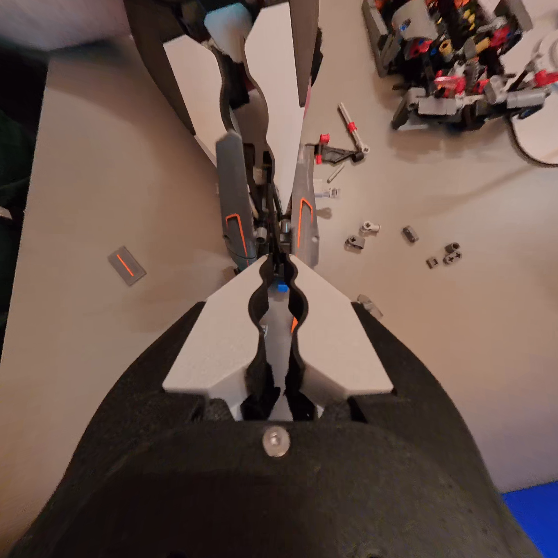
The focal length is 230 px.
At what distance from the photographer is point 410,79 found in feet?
0.759

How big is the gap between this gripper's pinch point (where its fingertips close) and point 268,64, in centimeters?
10.2

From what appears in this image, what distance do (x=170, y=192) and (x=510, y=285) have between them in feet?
1.012

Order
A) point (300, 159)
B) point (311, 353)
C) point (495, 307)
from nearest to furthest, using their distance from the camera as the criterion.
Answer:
point (311, 353) → point (300, 159) → point (495, 307)

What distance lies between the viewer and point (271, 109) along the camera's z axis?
5.18 inches

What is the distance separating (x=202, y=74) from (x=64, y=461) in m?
0.269

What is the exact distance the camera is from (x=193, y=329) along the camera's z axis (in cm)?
8.1

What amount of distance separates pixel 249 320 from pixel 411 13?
0.296 metres

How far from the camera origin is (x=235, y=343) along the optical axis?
0.076 metres

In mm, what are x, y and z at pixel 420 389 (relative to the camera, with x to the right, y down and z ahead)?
(38, 30, 64)

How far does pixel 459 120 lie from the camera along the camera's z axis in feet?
0.677

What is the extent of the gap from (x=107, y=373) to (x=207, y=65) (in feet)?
0.709

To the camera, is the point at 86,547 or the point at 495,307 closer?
the point at 86,547

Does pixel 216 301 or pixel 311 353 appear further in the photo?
pixel 216 301

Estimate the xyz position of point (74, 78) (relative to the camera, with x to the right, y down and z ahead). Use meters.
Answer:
(-0.205, -0.201, 0.235)

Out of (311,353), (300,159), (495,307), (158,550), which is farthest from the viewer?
(495,307)

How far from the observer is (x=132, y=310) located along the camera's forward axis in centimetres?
19.1

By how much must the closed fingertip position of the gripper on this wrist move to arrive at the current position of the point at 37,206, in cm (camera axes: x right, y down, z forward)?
(-21.4, -4.9, 5.5)

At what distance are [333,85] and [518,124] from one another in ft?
0.602

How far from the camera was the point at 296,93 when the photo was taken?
0.127m

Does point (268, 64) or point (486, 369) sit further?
point (486, 369)

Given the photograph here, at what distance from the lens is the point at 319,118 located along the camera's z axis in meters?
0.232

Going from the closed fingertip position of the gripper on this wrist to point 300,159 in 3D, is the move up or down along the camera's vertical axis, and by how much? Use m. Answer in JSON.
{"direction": "up", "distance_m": 0.071}

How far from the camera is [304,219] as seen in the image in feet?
0.544

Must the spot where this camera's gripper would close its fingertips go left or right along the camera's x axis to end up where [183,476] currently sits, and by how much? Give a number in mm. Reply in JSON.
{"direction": "left", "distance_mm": 19}

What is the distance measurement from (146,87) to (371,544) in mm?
340

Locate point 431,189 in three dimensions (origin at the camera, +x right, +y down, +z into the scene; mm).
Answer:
(142, -83, 218)
